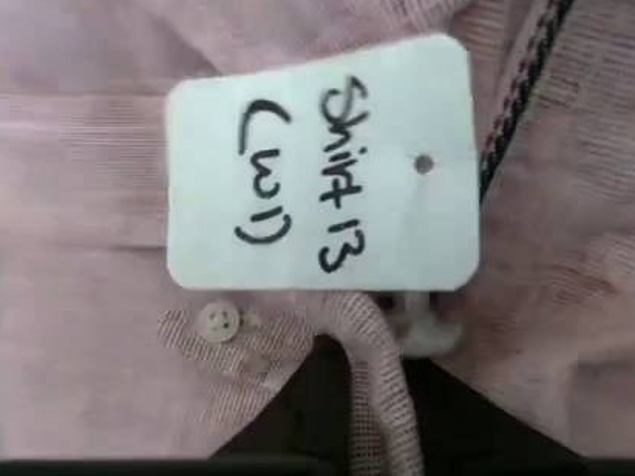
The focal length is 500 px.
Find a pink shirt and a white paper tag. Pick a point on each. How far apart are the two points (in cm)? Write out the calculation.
Pink shirt: at (356, 353), depth ≈ 8.6 cm
White paper tag: at (322, 167), depth ≈ 8.6 cm
Gap across the image ≈ 3.3 cm
Depth gap = 8.6 - 8.6 = 0.0 cm
Straight-line distance = √(gap across the image² + depth gap²) = √(3.3² + 0.0²) = 3.3 cm
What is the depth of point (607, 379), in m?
0.096
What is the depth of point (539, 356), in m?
0.096
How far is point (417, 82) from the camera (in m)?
0.084
